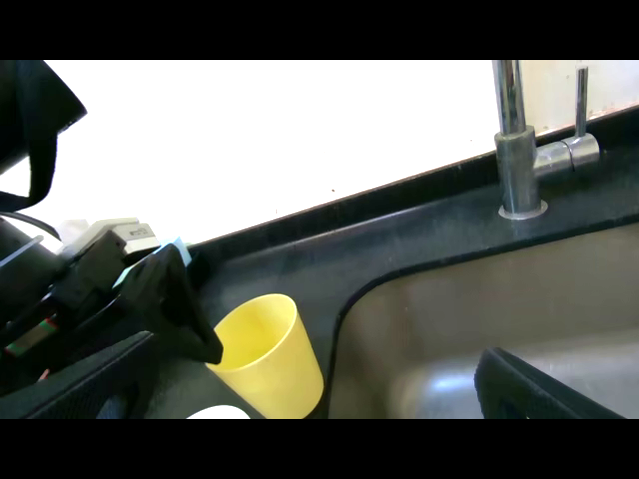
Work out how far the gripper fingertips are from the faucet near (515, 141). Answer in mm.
About 328 mm.
